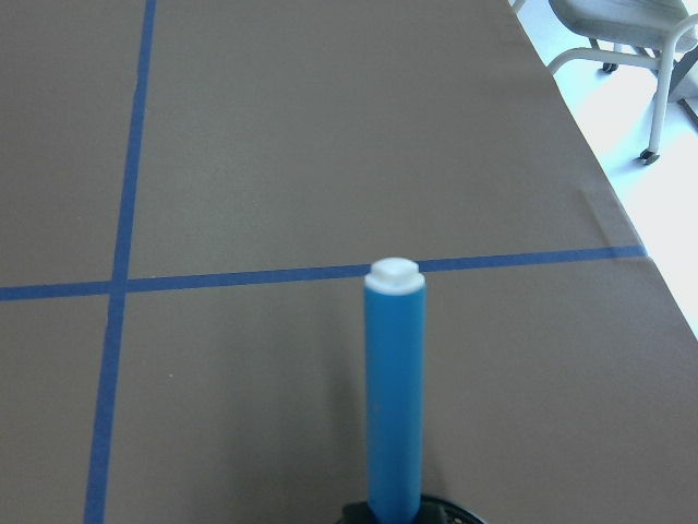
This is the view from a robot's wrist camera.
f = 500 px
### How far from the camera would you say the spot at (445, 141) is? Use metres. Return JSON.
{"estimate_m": 0.452}

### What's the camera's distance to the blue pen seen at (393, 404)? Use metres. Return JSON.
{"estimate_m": 0.171}

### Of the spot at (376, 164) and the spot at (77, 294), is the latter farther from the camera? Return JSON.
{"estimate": false}

